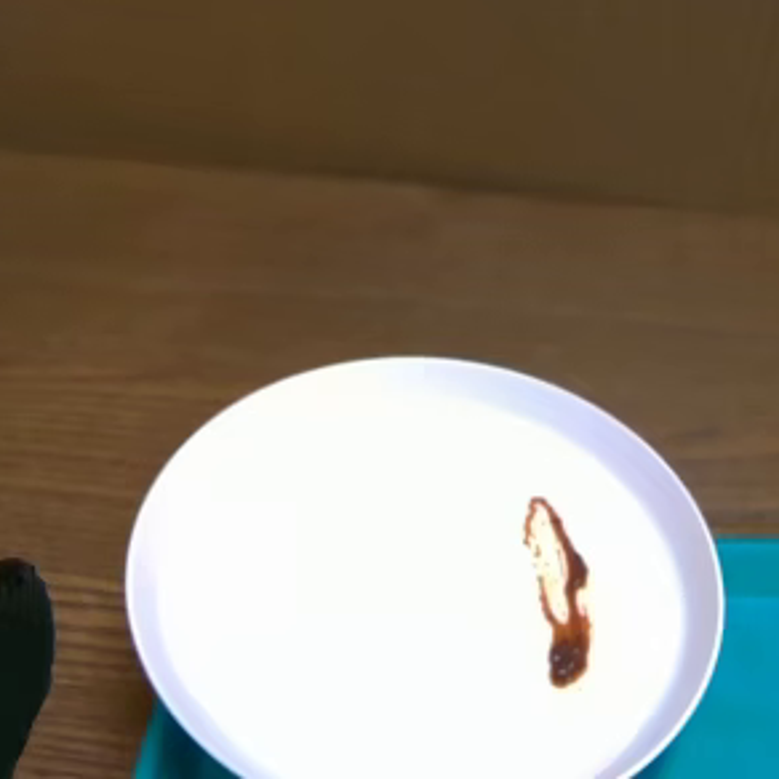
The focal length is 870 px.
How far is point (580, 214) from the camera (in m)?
0.603
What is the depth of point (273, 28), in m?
0.593
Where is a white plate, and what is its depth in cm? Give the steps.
Location: (340, 622)
Edge pixels: (129, 568), (718, 568)
Apparent size = 718 - 129 = 589 px
Physical size ~ 18.7 cm
Distance = focal length * physical size / apparent size = 870 * 18.7 / 589 = 27.6 cm
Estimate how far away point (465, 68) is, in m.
0.590
